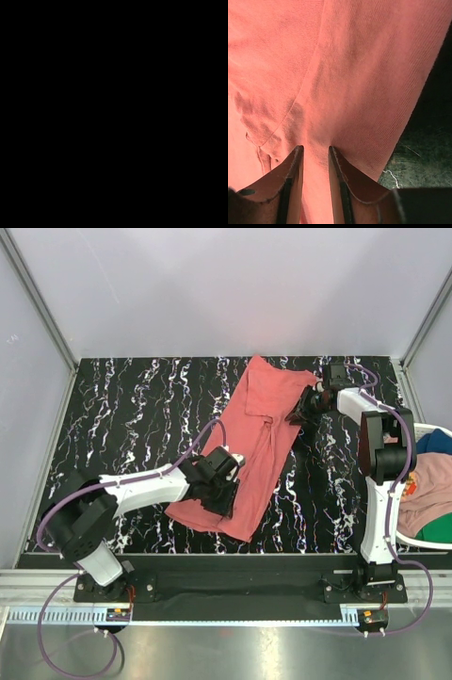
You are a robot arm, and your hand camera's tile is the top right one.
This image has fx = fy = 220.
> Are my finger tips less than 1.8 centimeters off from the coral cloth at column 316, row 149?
Yes
